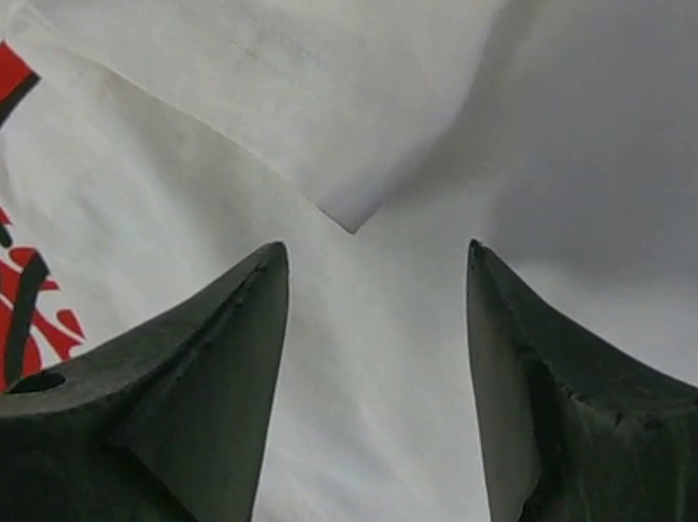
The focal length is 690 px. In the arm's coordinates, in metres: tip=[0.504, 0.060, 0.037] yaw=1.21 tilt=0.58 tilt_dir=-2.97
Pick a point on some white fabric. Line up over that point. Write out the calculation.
White fabric: at (467, 40)
Going straight down, the gripper lands at: (400, 228)
Error right in the image ~ 0.015 m
Error up in the image ~ 0.045 m
Image right, in the arm's axes = (cos(yaw), sin(yaw)) = (cos(1.21), sin(1.21)) = (0.353, 0.936)
Image up, in the arm's axes = (-sin(yaw), cos(yaw)) = (-0.936, 0.353)
Move = error right * image right + error up * image up = 0.015 * (0.353, 0.936) + 0.045 * (-0.936, 0.353) = (-0.037, 0.030) m
Goal = tip + move = (0.504, 0.060) + (-0.037, 0.030) = (0.467, 0.090) m
Distance to move = sqrt((-0.037)**2 + 0.030**2) = 0.048 m
Lined up before moving (within 0.02 m)? 0.048 >= 0.02, so no
